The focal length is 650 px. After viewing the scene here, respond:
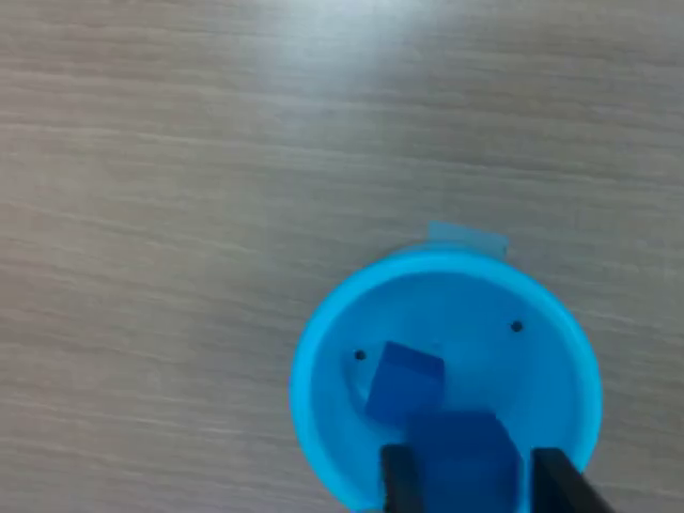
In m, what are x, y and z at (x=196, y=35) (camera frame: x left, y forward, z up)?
(0.061, 0.275, 0.093)

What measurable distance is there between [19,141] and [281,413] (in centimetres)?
16.9

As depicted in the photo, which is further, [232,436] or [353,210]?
[232,436]

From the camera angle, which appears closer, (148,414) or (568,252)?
(568,252)

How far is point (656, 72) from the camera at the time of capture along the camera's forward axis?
0.255 meters

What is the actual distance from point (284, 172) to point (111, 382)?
13.0 cm

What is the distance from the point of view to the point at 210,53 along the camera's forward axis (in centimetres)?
27.6

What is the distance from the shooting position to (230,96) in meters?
0.278

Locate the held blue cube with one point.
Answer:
(462,465)

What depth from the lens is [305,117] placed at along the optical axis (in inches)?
10.84

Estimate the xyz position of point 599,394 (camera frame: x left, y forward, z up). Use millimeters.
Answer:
(-79, 203, -42)

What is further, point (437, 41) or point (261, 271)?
point (261, 271)

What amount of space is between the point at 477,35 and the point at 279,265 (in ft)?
0.412

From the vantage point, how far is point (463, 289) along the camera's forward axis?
10.79 inches

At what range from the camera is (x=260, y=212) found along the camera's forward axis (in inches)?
11.23

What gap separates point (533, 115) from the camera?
0.264 metres

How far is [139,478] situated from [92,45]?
0.200 metres

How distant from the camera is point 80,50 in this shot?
0.928 ft

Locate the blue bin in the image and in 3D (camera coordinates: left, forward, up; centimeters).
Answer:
(322, 364), at (0.7, 23.6, -3.9)
